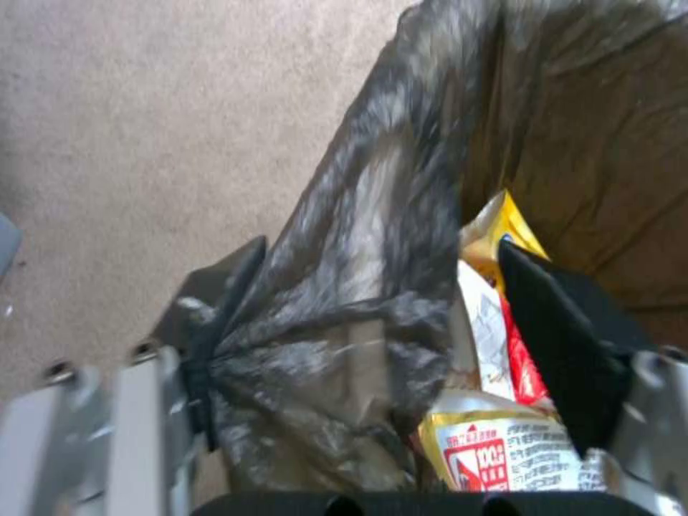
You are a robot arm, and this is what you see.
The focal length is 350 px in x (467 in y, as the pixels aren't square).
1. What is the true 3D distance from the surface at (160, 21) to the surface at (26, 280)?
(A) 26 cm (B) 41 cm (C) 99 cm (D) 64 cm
A
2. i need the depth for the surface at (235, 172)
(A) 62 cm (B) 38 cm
B
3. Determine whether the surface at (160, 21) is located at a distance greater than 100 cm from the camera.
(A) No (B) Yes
A
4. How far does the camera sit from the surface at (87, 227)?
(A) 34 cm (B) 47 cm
A
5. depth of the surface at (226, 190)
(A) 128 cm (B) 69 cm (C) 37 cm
C
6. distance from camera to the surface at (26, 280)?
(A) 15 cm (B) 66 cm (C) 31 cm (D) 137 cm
C
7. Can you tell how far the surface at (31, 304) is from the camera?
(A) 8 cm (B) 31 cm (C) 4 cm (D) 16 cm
B
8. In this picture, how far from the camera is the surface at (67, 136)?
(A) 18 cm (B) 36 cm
B
